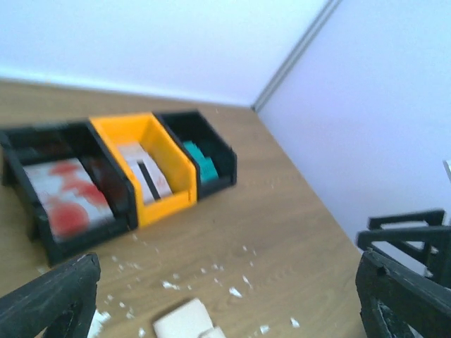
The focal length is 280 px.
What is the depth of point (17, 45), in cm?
48.1
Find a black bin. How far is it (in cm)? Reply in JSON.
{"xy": [41, 144], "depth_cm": 38.9}
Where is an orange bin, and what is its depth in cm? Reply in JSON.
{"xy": [118, 130], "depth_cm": 47.1}
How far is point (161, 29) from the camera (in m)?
0.587
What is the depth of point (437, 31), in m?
0.604
